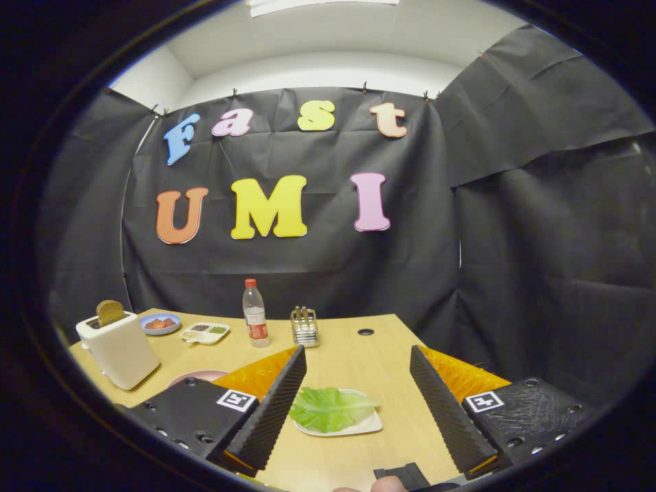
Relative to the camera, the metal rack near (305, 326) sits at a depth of 61 cm.
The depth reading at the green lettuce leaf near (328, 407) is 27 cm.
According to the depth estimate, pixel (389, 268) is 99 cm from the camera.
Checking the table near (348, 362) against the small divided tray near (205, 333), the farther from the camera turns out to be the small divided tray.
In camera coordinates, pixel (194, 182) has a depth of 94 cm.
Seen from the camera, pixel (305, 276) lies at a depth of 98 cm.
